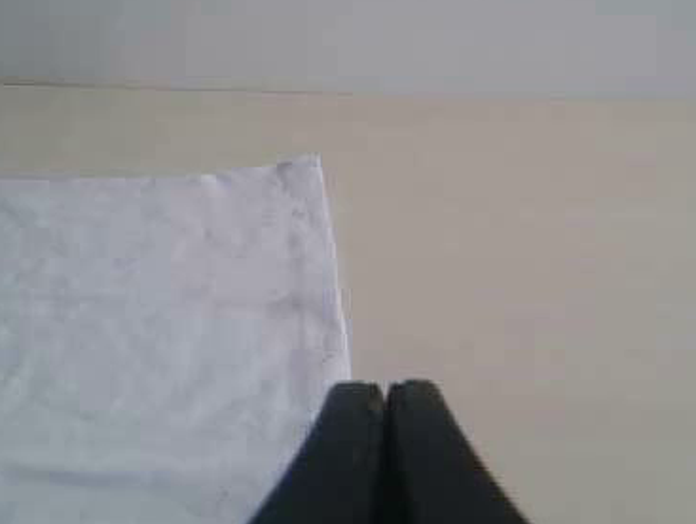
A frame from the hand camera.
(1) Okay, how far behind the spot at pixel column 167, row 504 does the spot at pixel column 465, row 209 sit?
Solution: Around 18.1 cm
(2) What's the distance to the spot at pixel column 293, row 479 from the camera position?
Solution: Around 9.3 cm
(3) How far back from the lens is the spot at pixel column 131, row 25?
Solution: Around 64.4 cm
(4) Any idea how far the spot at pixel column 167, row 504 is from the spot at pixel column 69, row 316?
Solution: Around 12.9 cm
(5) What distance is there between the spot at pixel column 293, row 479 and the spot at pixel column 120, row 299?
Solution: Around 39.0 cm
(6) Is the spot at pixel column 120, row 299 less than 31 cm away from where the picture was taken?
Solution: No
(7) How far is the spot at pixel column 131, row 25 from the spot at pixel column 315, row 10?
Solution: Around 12.8 cm
